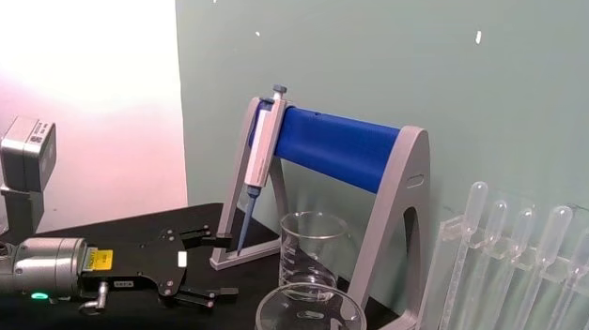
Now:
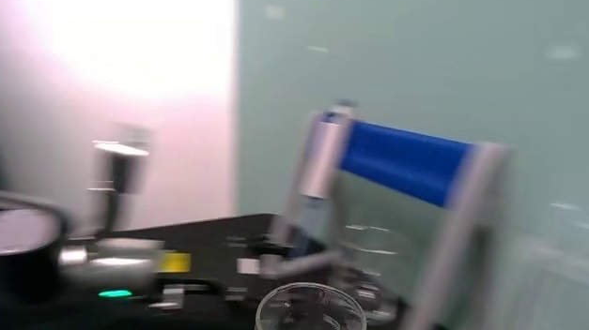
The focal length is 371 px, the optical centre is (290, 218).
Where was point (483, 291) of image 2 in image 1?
[414, 269]
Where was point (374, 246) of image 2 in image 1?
[315, 231]
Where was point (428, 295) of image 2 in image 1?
[359, 277]
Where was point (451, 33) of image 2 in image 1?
[377, 18]
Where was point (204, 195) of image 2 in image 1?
[152, 188]
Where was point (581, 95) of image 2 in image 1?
[491, 79]
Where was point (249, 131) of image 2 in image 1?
[194, 121]
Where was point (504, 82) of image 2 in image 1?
[426, 66]
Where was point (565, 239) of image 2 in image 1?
[479, 216]
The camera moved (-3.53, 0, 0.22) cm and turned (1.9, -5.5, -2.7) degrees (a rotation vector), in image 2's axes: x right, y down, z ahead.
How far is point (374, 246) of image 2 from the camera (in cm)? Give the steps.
In image 1: (315, 231)
Lens distortion: small
Corrected for the turn = (315, 231) rotated by (-1.9, 5.5, 2.7) degrees = (350, 246)
Shift in x = 350 - 374 = -24 px
Pixels from centre = 350 - 290 = 60 px
Depth = (focal length * move right - pixels from centre * move ahead) / shift = (371 * (-3.53) - 60 * 0.22) / (-24) = (-1309.63 - 13.2) / (-24) = -1322.83 / (-24) = 55.1 cm
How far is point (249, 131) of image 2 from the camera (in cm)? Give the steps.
In image 1: (194, 121)
Lens distortion: small
Corrected for the turn = (194, 121) rotated by (-1.9, 5.5, 2.7) degrees = (236, 132)
Shift in x = 236 - 249 = -13 px
Pixels from centre = 236 - 290 = -54 px
Depth = (focal length * move right - pixels from centre * move ahead) / shift = (371 * (-3.53) - (-54) * 0.22) / (-13) = (-1309.63 - (-11.88)) / (-13) = -1297.75 / (-13) = 99.8 cm
